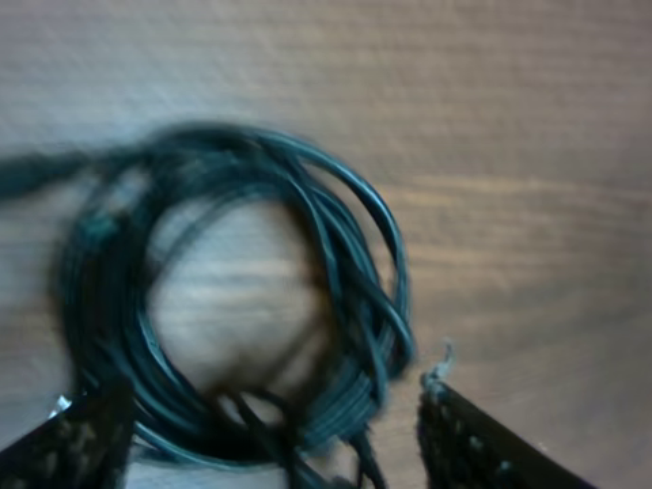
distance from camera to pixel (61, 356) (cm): 13.9
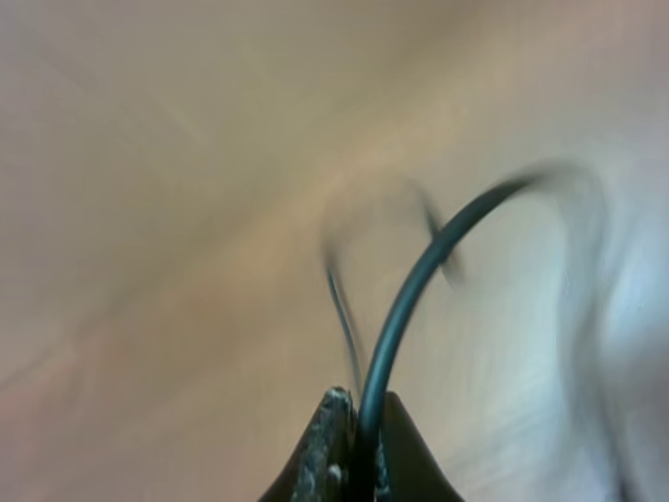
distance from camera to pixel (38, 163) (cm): 33.0
